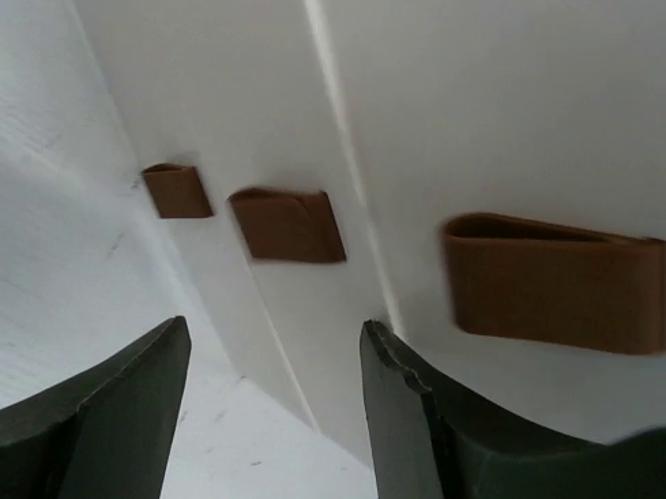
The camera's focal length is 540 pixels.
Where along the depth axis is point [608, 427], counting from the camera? around 11.4 cm
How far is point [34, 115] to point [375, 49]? around 16.6 cm
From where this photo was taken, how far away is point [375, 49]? around 10.8 cm
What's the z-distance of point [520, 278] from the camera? around 10.5 cm
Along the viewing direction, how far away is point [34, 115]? around 21.0 cm
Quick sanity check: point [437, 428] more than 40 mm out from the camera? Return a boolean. true
